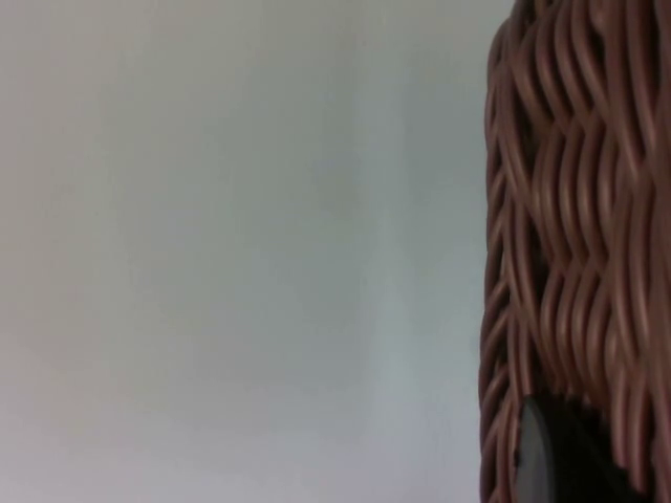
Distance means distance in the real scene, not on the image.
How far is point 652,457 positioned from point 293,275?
0.984 ft

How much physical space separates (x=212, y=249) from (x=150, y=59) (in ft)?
0.344

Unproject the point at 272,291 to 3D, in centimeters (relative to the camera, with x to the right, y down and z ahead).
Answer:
(-3.9, 1.7, 37.3)

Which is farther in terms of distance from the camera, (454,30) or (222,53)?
(454,30)

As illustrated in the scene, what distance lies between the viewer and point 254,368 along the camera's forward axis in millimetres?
369

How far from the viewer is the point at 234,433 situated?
1.198 feet

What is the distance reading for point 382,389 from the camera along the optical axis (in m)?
0.407

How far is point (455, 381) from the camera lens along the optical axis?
1.418 feet

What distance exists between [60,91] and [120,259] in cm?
8.7

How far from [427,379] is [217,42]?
24.3cm

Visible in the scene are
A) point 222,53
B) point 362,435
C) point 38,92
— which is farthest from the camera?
point 362,435

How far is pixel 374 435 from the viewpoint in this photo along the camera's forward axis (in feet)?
1.332

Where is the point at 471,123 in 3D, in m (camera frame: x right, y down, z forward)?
(0.088, -0.094, 0.431)

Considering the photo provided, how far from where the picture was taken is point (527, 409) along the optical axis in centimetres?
10.9

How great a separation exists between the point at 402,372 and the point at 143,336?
16.4cm

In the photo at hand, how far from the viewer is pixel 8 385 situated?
314 millimetres

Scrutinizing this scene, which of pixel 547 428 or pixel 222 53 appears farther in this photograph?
pixel 222 53

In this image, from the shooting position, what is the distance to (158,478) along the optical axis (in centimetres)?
34.7

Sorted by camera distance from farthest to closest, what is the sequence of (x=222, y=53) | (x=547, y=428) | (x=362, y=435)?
(x=362, y=435), (x=222, y=53), (x=547, y=428)

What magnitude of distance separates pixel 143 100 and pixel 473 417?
28.9 centimetres

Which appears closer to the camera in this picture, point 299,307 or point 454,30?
point 299,307

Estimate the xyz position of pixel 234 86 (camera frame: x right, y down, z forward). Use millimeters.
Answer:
(-59, -98, 360)

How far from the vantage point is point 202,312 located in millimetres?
355
